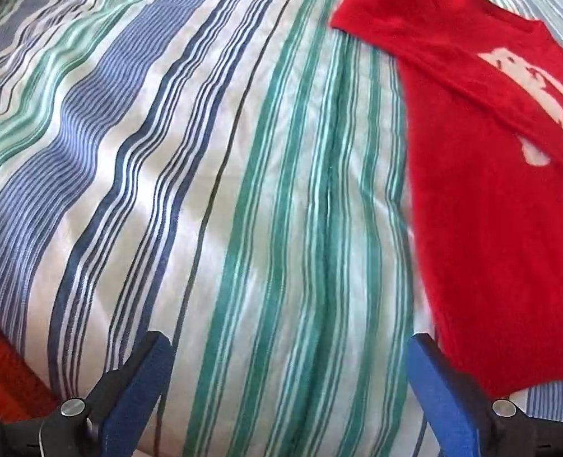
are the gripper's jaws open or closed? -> open, with a wide gap
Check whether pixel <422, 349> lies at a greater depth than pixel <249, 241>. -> no
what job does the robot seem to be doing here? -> probably folding a piece of clothing
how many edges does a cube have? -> a cube has 12 edges.
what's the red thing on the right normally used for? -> it's worn on the upper body, usually to keep warm.
